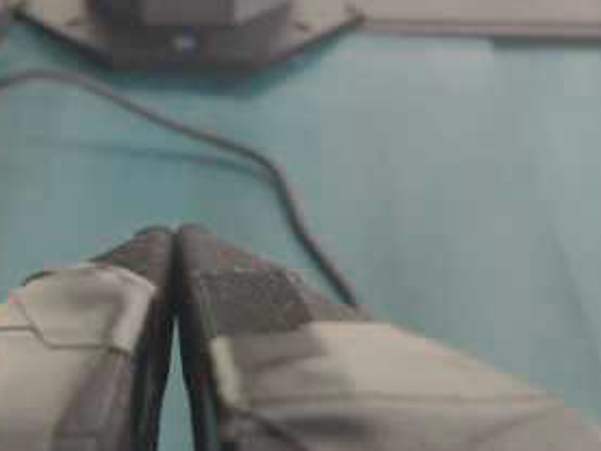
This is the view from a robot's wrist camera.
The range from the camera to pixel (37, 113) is 71 centimeters.
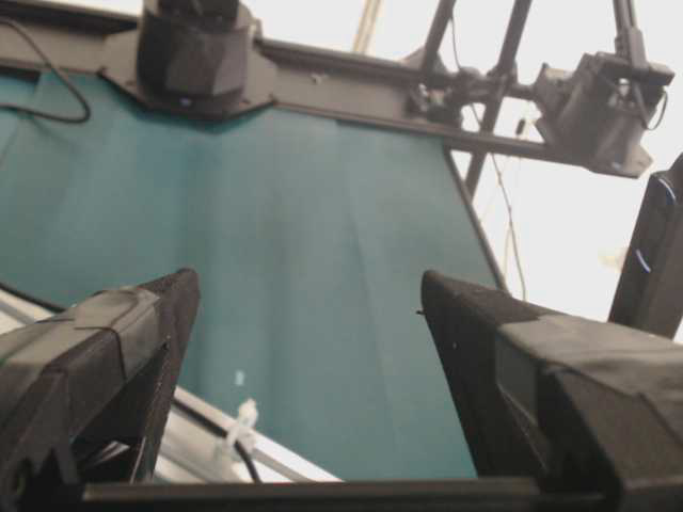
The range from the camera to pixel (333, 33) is 155 centimeters.
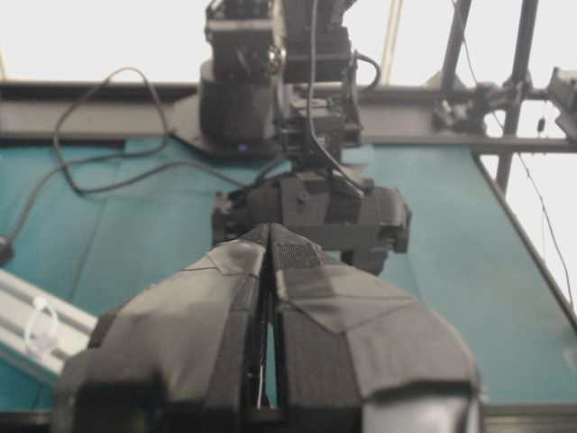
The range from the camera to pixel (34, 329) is 47 centimeters.
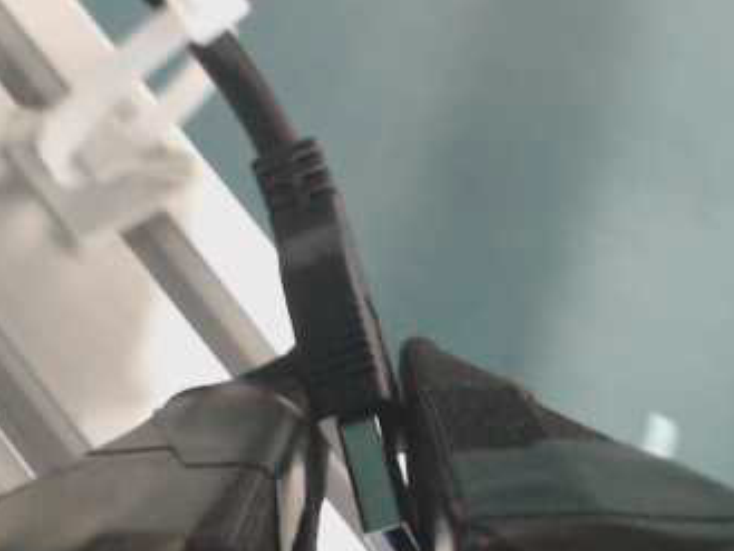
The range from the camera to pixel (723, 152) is 27 centimeters.
